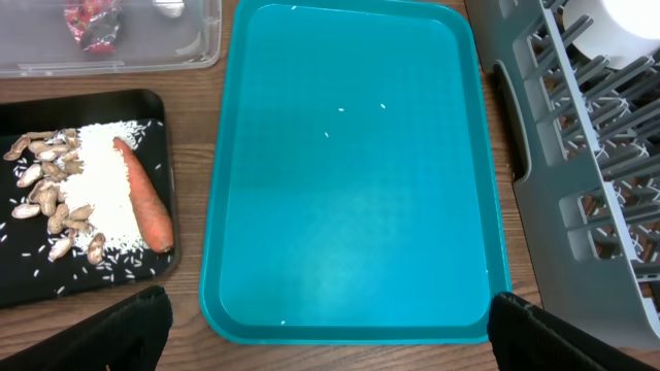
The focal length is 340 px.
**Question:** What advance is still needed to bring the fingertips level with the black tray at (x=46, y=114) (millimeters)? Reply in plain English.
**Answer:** 251 mm more.

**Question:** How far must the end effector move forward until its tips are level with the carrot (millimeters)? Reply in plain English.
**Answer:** 189 mm forward.

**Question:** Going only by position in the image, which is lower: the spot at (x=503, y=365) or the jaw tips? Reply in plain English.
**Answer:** In the image, the spot at (x=503, y=365) appears lower than the jaw tips.

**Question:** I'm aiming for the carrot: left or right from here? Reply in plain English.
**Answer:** Pretty sure it's left.

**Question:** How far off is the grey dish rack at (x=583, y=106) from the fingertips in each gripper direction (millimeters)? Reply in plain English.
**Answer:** 234 mm to the right, 3 mm up and 239 mm forward, gripper frame.

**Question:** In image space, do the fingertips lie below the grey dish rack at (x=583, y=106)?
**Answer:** Yes.

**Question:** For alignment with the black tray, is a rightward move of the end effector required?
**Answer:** No.

